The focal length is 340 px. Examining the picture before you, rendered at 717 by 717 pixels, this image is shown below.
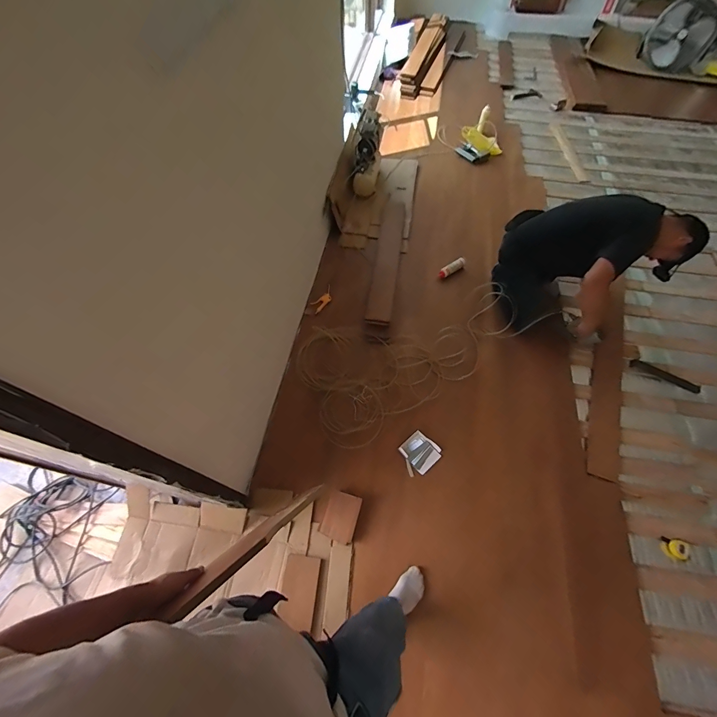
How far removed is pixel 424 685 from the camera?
3.728 ft

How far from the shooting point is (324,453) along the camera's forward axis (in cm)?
154.4

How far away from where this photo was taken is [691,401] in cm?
157.7

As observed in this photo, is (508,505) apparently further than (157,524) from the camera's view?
Yes

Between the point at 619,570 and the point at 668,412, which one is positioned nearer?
the point at 619,570

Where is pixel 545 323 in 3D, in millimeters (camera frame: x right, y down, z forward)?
(936, -173, 1693)

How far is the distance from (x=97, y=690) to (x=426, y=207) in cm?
237.2

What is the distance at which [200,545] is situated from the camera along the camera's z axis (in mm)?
1262

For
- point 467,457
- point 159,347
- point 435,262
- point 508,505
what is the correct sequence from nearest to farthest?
point 159,347
point 508,505
point 467,457
point 435,262

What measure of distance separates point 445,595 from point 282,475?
2.616 ft

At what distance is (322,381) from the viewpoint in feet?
5.416

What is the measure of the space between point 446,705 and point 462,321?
1523 mm

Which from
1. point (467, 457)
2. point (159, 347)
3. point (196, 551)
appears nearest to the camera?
point (159, 347)

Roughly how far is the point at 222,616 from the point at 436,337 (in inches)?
57.47

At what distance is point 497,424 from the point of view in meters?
1.576

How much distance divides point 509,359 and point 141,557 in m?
1.751

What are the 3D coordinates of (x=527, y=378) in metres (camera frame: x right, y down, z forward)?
(0.808, 0.093, 1.616)

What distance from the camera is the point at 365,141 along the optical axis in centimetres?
206.4

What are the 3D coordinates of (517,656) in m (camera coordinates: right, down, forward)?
(0.546, 1.025, 1.165)

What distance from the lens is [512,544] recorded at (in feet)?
4.350

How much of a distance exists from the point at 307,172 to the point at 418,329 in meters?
0.931

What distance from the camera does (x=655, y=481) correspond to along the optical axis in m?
1.412
